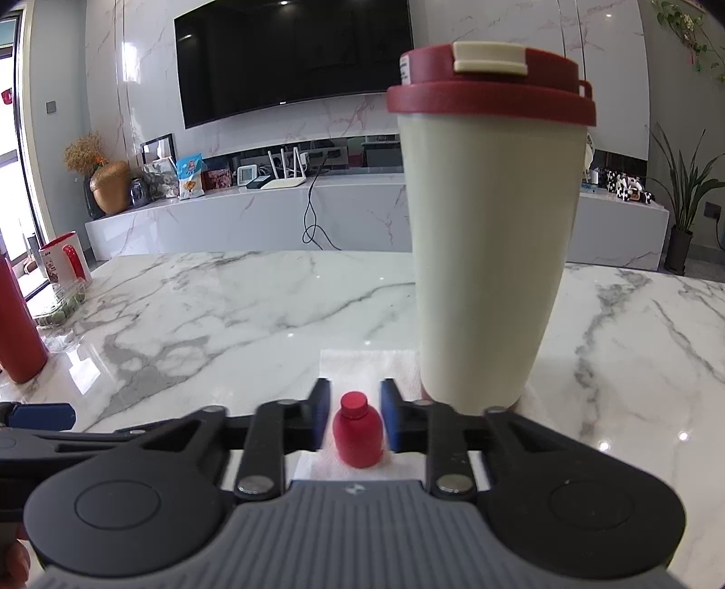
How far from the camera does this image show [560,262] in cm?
11.6

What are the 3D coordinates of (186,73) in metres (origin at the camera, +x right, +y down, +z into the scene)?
(-0.838, -1.151, 1.243)

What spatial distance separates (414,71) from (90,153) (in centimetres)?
246.6

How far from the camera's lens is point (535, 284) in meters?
0.116

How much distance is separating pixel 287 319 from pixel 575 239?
1259 millimetres

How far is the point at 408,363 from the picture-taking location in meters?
0.215

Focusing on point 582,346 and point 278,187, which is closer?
point 582,346

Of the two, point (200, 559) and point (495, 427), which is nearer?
point (200, 559)

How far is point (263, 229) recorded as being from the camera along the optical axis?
1416 millimetres

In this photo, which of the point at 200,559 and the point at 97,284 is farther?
the point at 97,284

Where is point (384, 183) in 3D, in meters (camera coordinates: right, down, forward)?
(0.111, -0.463, 1.231)

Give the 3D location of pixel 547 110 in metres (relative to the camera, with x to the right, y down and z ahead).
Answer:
(0.056, -0.057, 0.076)

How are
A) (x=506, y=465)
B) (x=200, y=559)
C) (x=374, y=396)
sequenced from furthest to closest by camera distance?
(x=374, y=396)
(x=506, y=465)
(x=200, y=559)

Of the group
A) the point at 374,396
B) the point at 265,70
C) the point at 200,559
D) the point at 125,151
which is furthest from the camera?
the point at 125,151

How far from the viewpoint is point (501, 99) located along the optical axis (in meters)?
0.077

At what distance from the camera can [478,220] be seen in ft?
0.349

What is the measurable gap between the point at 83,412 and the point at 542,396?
0.332 m

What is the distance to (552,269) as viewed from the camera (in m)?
0.115

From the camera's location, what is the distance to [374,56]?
1.085 metres

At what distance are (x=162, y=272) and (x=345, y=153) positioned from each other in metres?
1.200

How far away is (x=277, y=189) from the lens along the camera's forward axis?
1.314 meters

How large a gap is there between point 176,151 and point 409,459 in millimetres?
2003

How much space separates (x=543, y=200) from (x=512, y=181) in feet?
0.045
